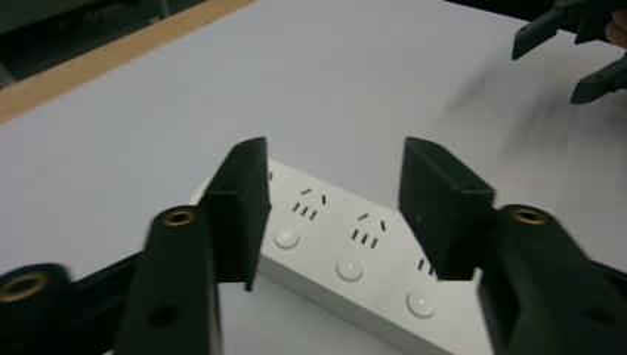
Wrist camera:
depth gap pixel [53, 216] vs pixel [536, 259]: 18 cm
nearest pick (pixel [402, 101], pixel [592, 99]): pixel [592, 99]
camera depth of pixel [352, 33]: 42 cm
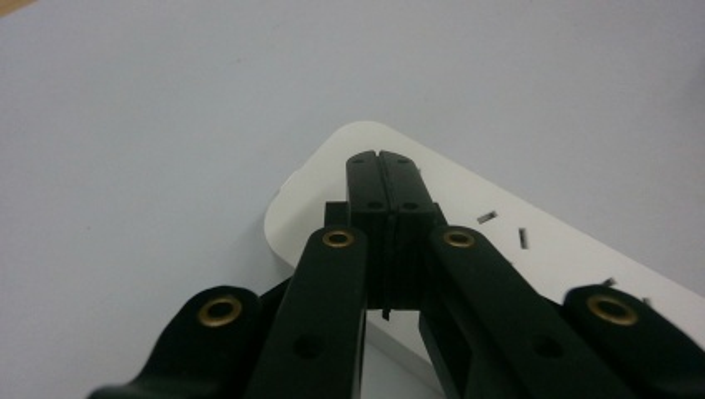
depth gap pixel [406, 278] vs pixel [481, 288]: 2 cm
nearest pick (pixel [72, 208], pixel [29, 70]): pixel [72, 208]
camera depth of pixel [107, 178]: 17 cm
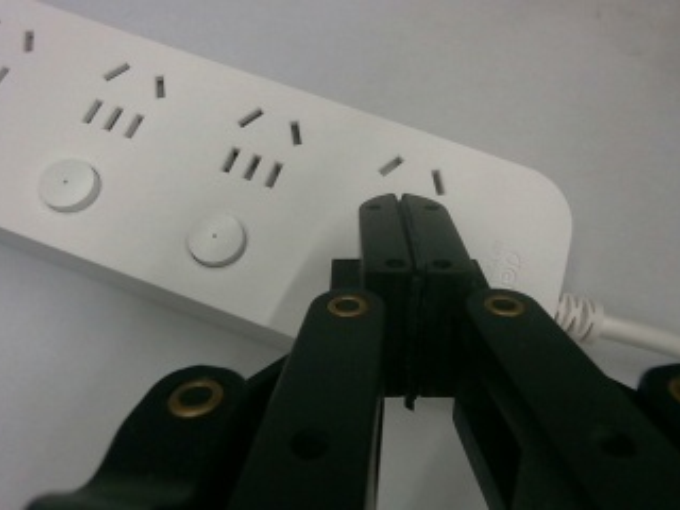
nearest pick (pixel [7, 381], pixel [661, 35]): pixel [7, 381]
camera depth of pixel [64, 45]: 14 cm
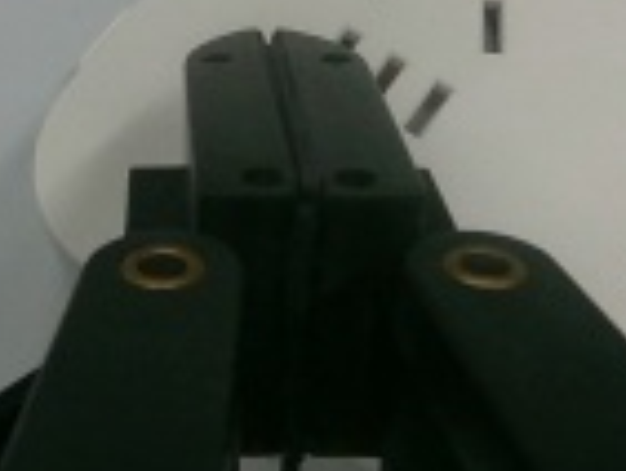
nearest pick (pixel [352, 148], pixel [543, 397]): pixel [543, 397]
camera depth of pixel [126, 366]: 6 cm
